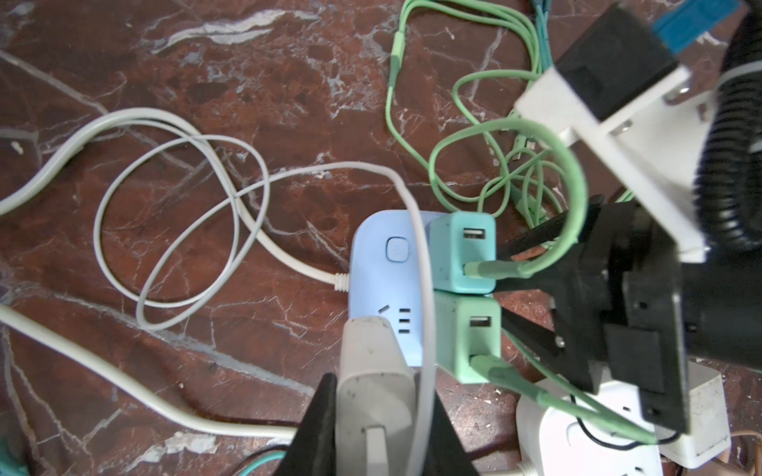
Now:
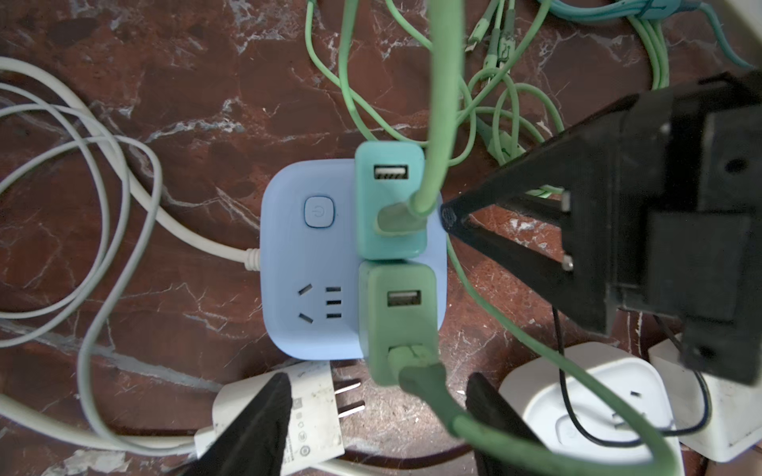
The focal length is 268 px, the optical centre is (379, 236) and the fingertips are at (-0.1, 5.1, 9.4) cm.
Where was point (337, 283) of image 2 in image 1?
[408, 305]
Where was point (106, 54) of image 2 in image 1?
[231, 111]
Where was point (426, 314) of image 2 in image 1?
[495, 334]
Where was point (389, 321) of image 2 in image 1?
[470, 336]
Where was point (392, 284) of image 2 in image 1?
[473, 311]
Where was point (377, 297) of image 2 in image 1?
[463, 319]
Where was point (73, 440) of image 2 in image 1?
[179, 421]
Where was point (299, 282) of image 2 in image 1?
[380, 303]
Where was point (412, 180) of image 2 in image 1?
[488, 240]
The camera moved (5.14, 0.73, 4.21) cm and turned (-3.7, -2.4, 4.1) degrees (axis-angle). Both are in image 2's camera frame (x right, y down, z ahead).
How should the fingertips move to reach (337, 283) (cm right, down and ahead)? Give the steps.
Match in image 1: (408, 305)
Lens distortion: small
With the camera's turn undone = (408, 305) rotated by (3.7, 2.4, -4.1) degrees = (423, 285)
Disparity in x = 423 - 337 = 86 px
Pixels from centre = 423 - 379 = 44 px
Depth = (focal length * move right - pixels from centre * move ahead) / disparity = (268 * 5.14 - 44 * 4.21) / 86 = (1377.52 - 185.24) / 86 = 1192.28 / 86 = 13.9 cm
Right of the camera: about -2.2 cm
Down from the camera: about 2.3 cm
Offset = (right, down, depth) - fingertips = (-2.2, 2.3, 13.9) - (-0.1, 5.1, 9.4) = (-2.1, -2.8, 4.5) cm
If I closed now, would that point be between the fingertips? no
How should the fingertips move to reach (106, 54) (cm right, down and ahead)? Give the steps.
Match in image 1: (231, 111)
Lens distortion: small
With the camera's turn undone = (231, 111) rotated by (3.7, 2.4, -4.1) degrees = (232, 103)
Disparity in x = 232 - 106 = 126 px
Pixels from centre = 232 - 379 = -147 px
Depth = (focal length * move right - pixels from centre * move ahead) / disparity = (268 * 5.14 - (-147) * 4.21) / 126 = (1377.52 - (-618.87)) / 126 = 1996.39 / 126 = 15.8 cm
Right of the camera: about -16.1 cm
Down from the camera: about -10.0 cm
Offset = (right, down, depth) - fingertips = (-16.1, -10.0, 15.8) - (-0.1, 5.1, 9.4) = (-16.0, -15.1, 6.4) cm
If I closed now, would that point be between the fingertips? no
